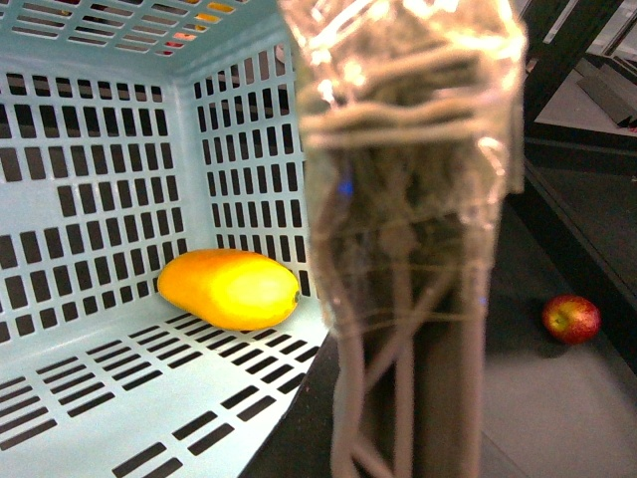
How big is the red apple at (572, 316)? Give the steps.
Physical size ≈ 8.6 cm
Endpoints: (553, 336), (588, 301)
Size in the image = √((588 − 553)² + (336 − 301)²) = 49 px
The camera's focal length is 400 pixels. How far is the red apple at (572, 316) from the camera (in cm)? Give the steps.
Depth = focal length × physical size / size in the image = 400 × 8.6 / 49 = 70.2 cm
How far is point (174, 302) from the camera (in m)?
0.320
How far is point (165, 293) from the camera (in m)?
0.322
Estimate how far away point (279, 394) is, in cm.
23.8
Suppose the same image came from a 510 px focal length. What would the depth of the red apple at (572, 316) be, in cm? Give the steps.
Depth = focal length × physical size / size in the image = 510 × 8.6 / 49 = 89.5 cm
